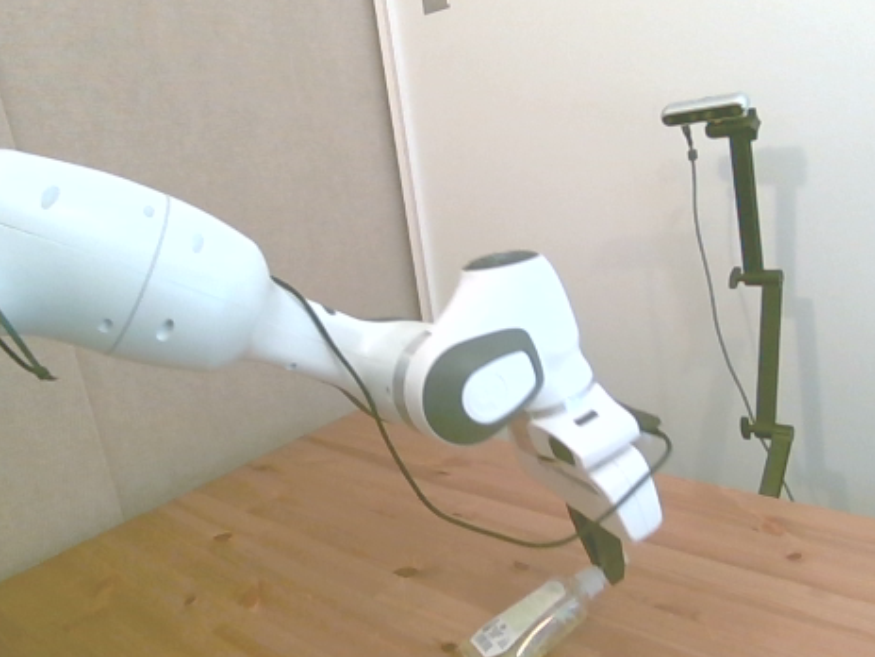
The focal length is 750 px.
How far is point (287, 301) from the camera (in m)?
0.597
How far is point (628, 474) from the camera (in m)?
0.612
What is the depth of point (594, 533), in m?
0.707
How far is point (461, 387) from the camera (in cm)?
56.4
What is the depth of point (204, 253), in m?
0.453
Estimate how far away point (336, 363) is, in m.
0.640
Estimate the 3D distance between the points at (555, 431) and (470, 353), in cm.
11.6
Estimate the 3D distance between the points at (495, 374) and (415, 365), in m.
0.063
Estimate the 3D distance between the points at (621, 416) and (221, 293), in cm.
34.1
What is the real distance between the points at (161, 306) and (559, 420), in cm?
33.8
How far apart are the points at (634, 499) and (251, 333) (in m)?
0.333
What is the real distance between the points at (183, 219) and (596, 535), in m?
0.467
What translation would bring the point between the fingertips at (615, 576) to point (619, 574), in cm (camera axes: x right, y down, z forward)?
0.2, -0.5, -1.1
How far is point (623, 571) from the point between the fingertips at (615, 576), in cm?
1.4
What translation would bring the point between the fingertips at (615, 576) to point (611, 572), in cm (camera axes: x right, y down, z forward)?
-0.7, -0.9, -1.7
